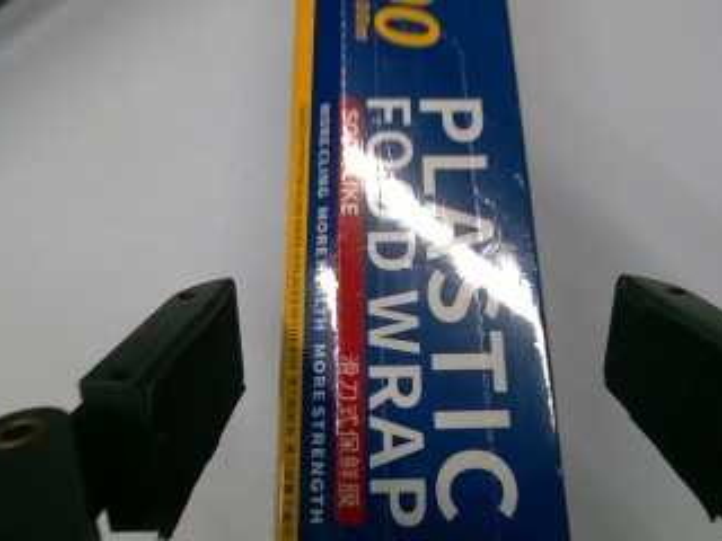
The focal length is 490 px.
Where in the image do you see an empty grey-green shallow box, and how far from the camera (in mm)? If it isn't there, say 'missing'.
missing
Give a pixel on the plastic wrap box, and its distance along the optical axis in mm. If it isn't there, say 'missing'.
(418,280), 96 mm
